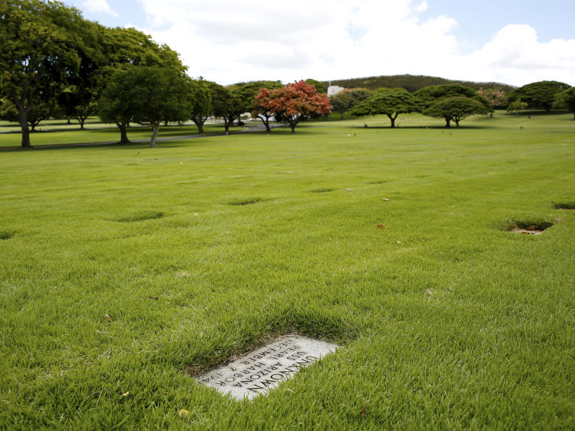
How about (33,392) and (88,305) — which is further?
(88,305)

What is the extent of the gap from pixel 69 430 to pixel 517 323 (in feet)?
9.17

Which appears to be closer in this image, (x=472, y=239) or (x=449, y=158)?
(x=472, y=239)

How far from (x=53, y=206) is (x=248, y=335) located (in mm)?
5554

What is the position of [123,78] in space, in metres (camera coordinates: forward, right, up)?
(26.85, -12.07, 10.05)

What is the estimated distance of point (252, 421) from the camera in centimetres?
180

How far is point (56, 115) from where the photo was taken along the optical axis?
45.6 metres

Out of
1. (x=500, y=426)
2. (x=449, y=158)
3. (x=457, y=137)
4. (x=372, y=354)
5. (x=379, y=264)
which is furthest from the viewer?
(x=457, y=137)

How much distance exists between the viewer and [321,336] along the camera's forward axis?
2660 mm

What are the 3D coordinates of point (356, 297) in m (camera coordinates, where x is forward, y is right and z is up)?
(3.05, 0.54, -0.65)

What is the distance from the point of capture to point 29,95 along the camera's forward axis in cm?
2731

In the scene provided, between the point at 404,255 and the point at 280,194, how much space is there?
410cm

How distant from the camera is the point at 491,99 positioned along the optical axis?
78075 mm

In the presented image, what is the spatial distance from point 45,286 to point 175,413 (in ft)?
6.51

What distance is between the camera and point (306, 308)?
2.86m

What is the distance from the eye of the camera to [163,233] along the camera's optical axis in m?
4.85

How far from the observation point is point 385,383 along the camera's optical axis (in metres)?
2.09

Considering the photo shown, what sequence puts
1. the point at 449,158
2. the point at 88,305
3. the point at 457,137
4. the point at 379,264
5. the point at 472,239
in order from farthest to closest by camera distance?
the point at 457,137 > the point at 449,158 > the point at 472,239 > the point at 379,264 > the point at 88,305

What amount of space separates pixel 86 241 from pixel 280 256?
238cm

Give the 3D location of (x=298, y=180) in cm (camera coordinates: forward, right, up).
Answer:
(1004, 28, 94)

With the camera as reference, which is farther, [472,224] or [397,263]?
[472,224]

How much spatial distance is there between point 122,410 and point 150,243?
2.72 metres

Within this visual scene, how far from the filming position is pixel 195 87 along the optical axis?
38.0 meters
